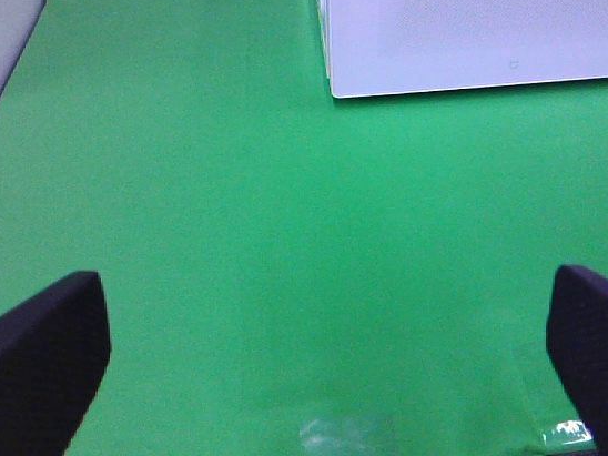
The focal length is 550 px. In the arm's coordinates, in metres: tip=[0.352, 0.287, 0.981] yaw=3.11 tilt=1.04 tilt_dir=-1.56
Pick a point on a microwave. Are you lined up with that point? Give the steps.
Microwave: pixel (499, 1)
Spot straight below the gripper: below the image
Gap right in the image ≈ 0.142 m
Gap up in the image ≈ 0.363 m
Image right, in the arm's axes = (cos(yaw), sin(yaw)) = (cos(3.11), sin(3.11)) = (-1.000, 0.032)
Image up, in the arm's axes = (-sin(yaw), cos(yaw)) = (-0.032, -1.000)
Move = gap right * image right + gap up * image up = 0.142 * (-1.000, 0.032) + 0.363 * (-0.032, -1.000) = (-0.154, -0.358) m
Goal = tip + move = (0.352, 0.287) + (-0.154, -0.358) = (0.198, -0.071) m
Length of the move = sqrt((-0.154)^2 + (-0.358)^2) = 0.390 m
Lined up (within 0.02 m)? 0.390 >= 0.02, so no
